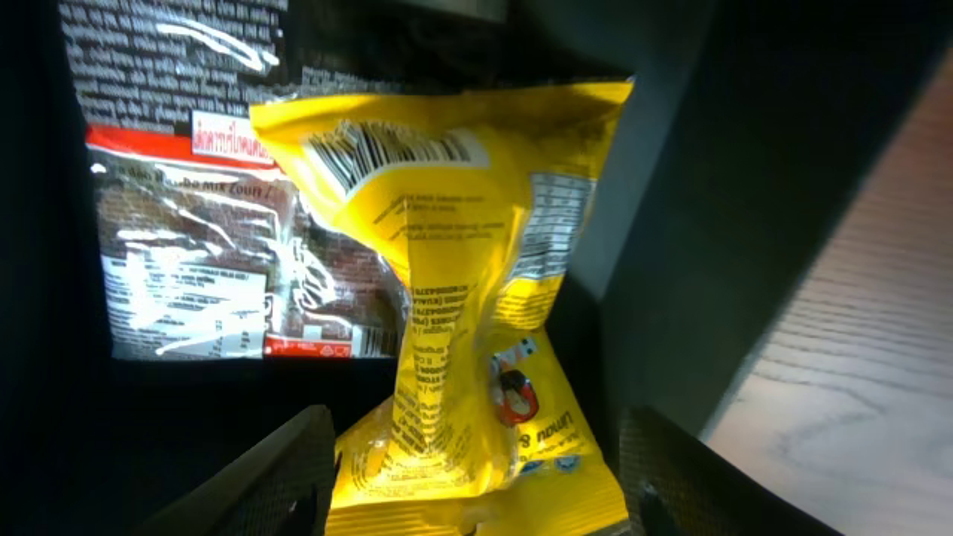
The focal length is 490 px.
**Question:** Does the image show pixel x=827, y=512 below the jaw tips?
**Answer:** Yes.

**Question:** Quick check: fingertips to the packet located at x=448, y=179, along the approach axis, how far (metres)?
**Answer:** Close to 0.044 m.

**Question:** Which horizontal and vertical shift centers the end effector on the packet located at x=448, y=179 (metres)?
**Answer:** Slide 0.006 m to the left and 0.041 m up.

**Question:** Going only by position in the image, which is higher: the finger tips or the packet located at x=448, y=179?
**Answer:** The packet located at x=448, y=179 is higher in the image.

